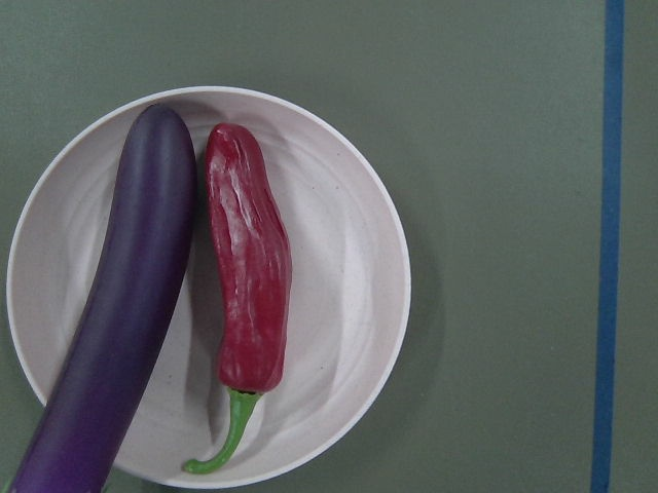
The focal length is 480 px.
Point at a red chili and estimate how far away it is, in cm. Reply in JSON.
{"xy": [248, 277], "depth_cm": 22.4}
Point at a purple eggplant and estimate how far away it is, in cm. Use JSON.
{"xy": [124, 328], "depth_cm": 21.2}
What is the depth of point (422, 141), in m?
0.264
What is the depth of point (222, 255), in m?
0.226
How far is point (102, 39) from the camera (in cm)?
27.1
